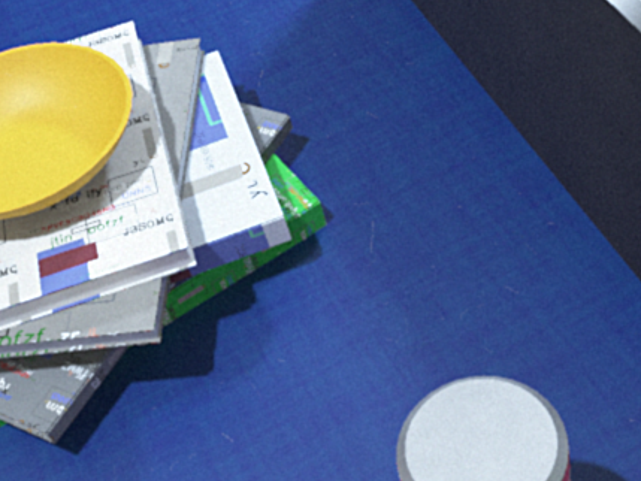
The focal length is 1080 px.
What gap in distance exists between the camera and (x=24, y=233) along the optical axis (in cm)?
59.3

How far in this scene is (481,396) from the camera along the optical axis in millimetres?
419

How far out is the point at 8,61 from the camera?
651 millimetres

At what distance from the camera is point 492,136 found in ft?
2.236

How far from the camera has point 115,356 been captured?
1.953 feet

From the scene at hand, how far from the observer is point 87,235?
0.583m

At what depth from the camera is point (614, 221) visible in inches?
23.09

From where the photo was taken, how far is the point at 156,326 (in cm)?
56.1

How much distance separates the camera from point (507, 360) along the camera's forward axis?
1.874 feet
